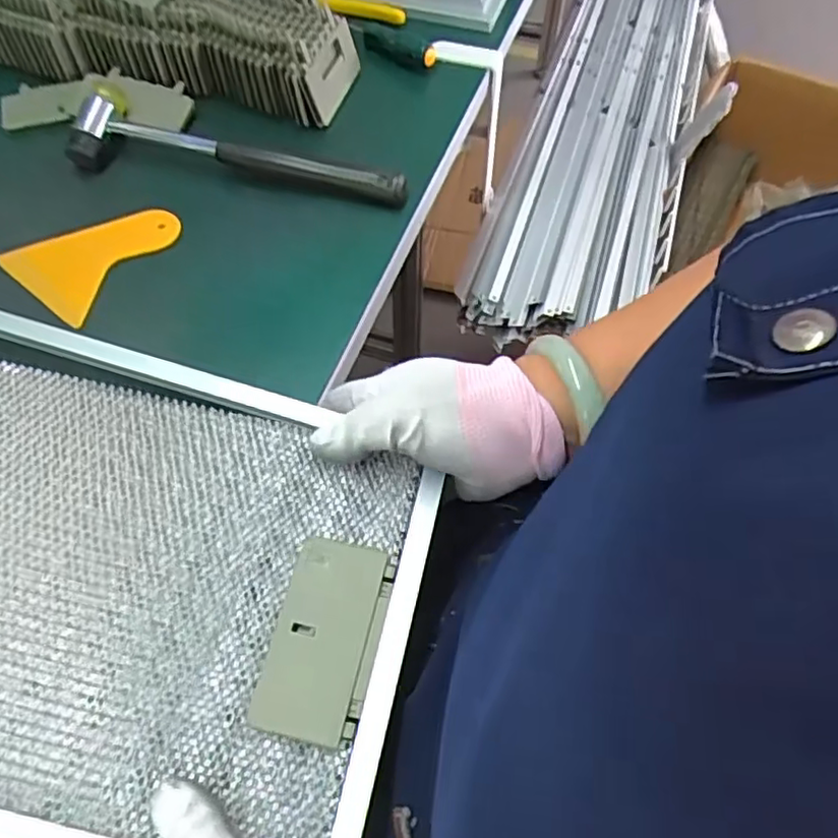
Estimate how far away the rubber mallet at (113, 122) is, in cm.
46.6
